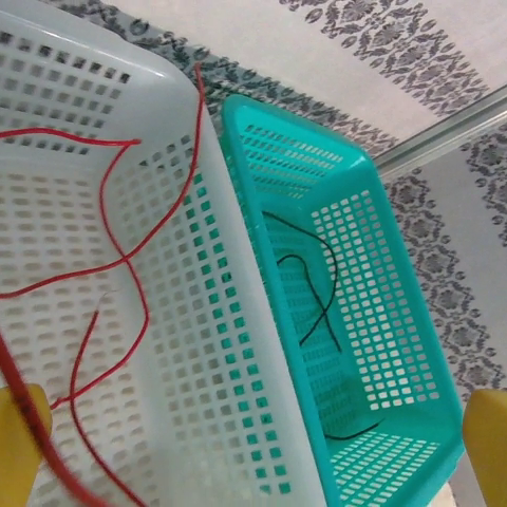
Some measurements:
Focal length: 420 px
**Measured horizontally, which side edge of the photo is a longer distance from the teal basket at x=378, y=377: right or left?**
left

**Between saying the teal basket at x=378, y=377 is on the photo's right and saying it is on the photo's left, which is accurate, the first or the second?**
the first

